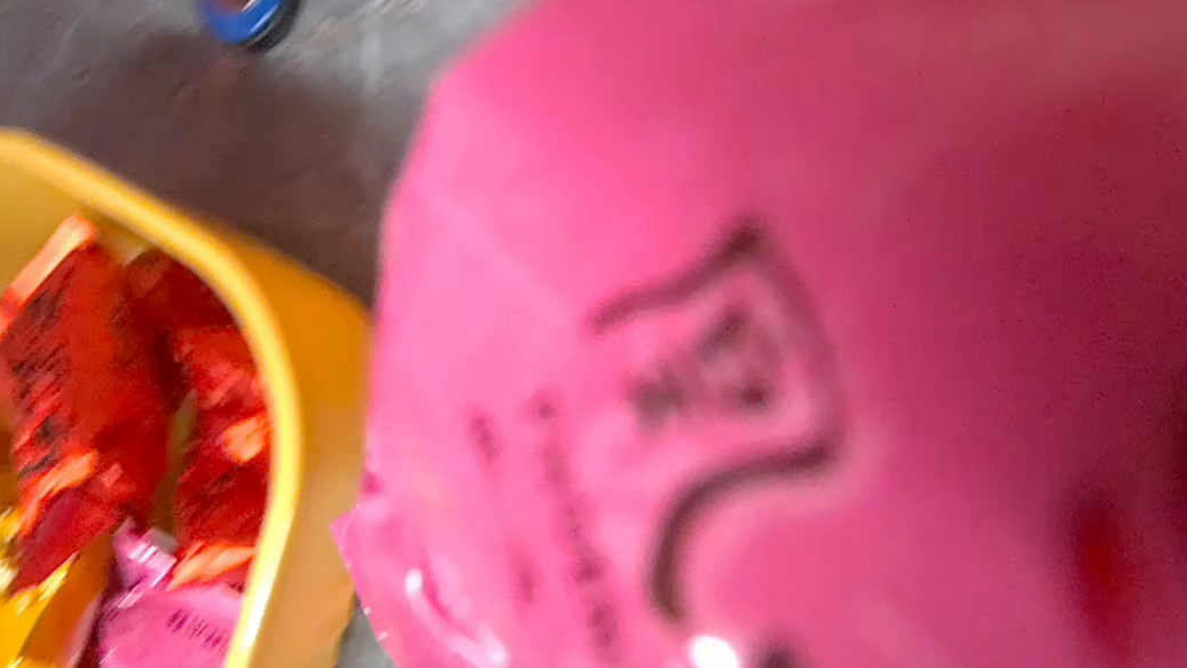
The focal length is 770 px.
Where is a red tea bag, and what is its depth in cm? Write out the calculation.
Position in the image: (59, 347)
Opposite edges: (35, 258), (99, 535)
Span in the image = √((99 − 35)² + (535 − 258)²) = 284 px
Physical span ≈ 7.4 cm
Depth = focal length × physical span ÷ span in the image = 770 × 7.4 ÷ 284 = 20.1 cm
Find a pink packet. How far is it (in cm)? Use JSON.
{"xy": [166, 629], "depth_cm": 23.5}
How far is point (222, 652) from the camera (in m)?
0.23
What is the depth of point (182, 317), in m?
0.23
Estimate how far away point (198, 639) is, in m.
0.23
